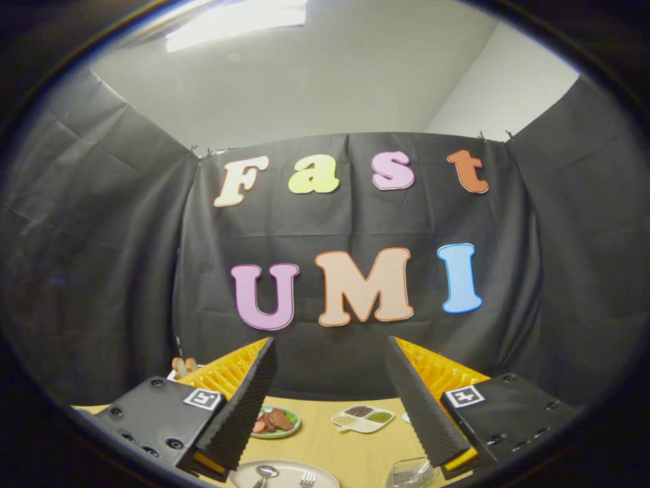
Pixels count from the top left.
Q: For this image, determine the depth of the surface at (414, 262). I need it in inches.
A: 31.7 in
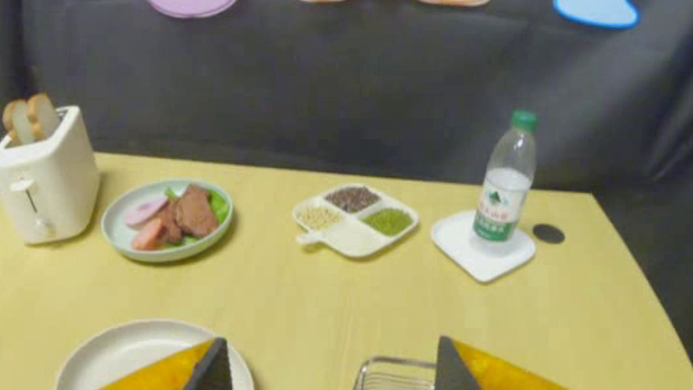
Q: For this image, determine the depth of the surface at (15, 12). I need it in inches.
A: 28.8 in
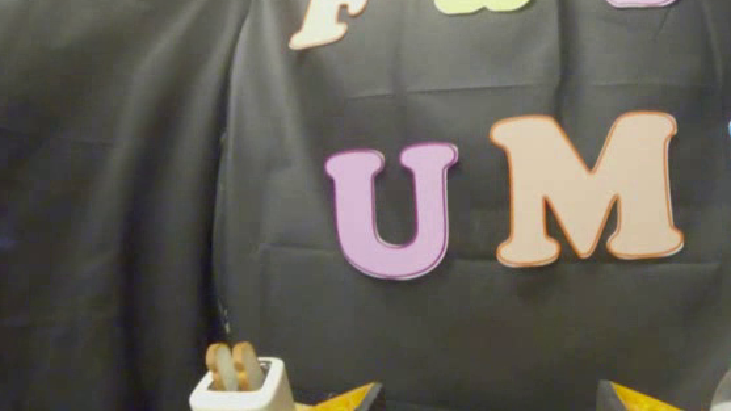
Q: For this image, determine the depth of the surface at (313, 105). I need it in inches.
A: 39.7 in
